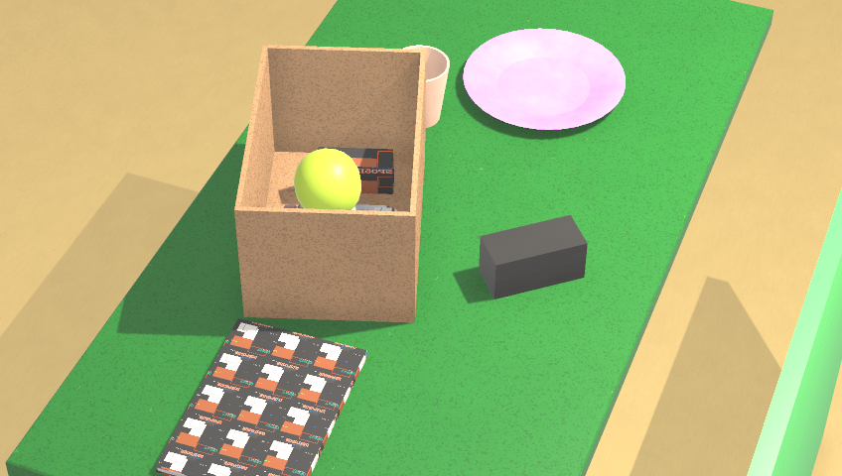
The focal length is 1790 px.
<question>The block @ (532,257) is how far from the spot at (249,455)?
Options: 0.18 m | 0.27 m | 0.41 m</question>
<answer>0.41 m</answer>
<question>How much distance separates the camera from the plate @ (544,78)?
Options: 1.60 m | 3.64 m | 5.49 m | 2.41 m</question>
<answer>2.41 m</answer>
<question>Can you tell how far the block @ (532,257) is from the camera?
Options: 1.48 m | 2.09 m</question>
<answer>2.09 m</answer>
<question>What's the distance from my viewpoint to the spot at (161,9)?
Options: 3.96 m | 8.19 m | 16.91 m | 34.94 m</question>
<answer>3.96 m</answer>
